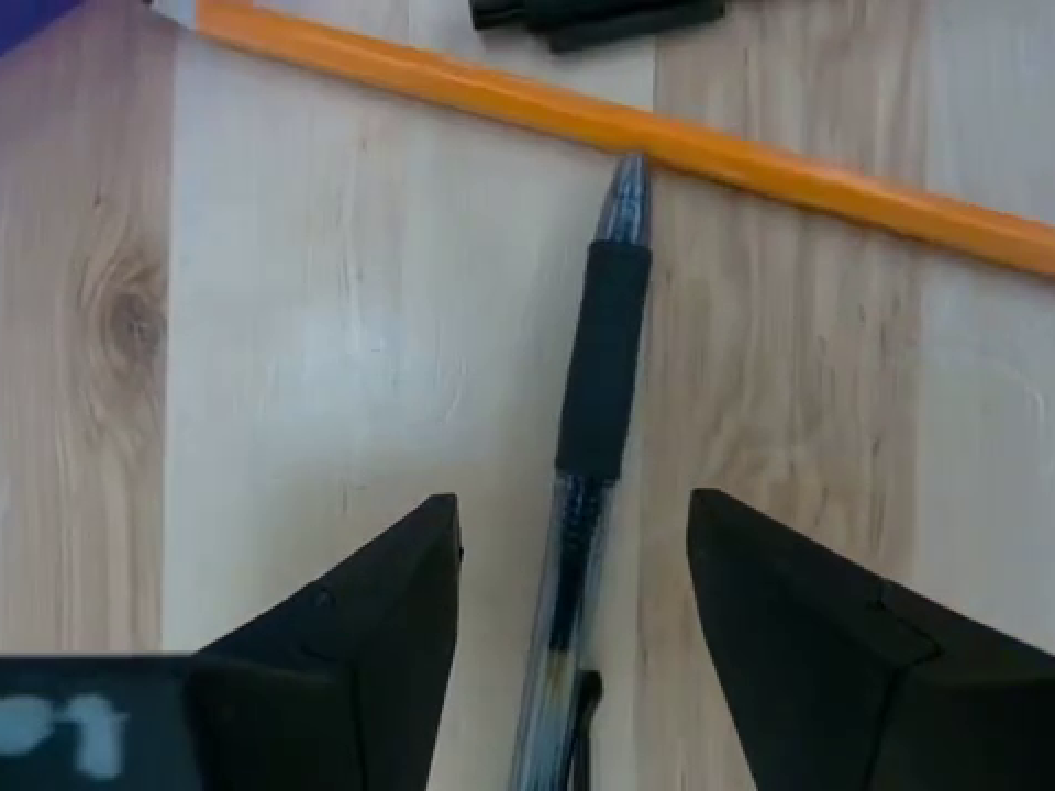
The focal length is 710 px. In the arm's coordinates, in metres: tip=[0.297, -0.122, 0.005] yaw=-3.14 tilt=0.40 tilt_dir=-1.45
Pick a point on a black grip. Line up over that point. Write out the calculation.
Black grip: at (592, 418)
Going straight down, the gripper lands at: (579, 515)
Gap right in the image: about 0.002 m
Gap up in the image: about 0.016 m
Image right, in the arm's axes = (cos(yaw), sin(yaw)) = (cos(-3.14), sin(-3.14)) = (-1.000, -0.002)
Image up, in the arm's axes = (-sin(yaw), cos(yaw)) = (0.002, -1.000)
Move = gap right * image right + gap up * image up = 0.002 * (-1.000, -0.002) + 0.016 * (0.002, -1.000) = (-0.002, -0.016) m
Goal = tip + move = (0.297, -0.122) + (-0.002, -0.016) = (0.295, -0.138) m
Length of the move = sqrt((-0.002)^2 + (-0.016)^2) = 0.016 m
Lined up before moving (within 0.02 m)? 0.016 < 0.02, so yes
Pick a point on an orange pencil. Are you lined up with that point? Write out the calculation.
Orange pencil: at (733, 161)
Going straight down, the gripper lands at: (579, 515)
Gap right in the image: about 0.026 m
Gap up in the image: about 0.060 m
Image right, in the arm's axes = (cos(yaw), sin(yaw)) = (cos(-3.14), sin(-3.14)) = (-1.000, -0.002)
Image up, in the arm's axes = (-sin(yaw), cos(yaw)) = (0.002, -1.000)
Move = gap right * image right + gap up * image up = 0.026 * (-1.000, -0.002) + 0.060 * (0.002, -1.000) = (-0.026, -0.060) m
Goal = tip + move = (0.297, -0.122) + (-0.026, -0.060) = (0.271, -0.182) m
Length of the move = sqrt((-0.026)^2 + (-0.060)^2) = 0.065 m
Lined up (within 0.02 m)? 0.065 >= 0.02, so no
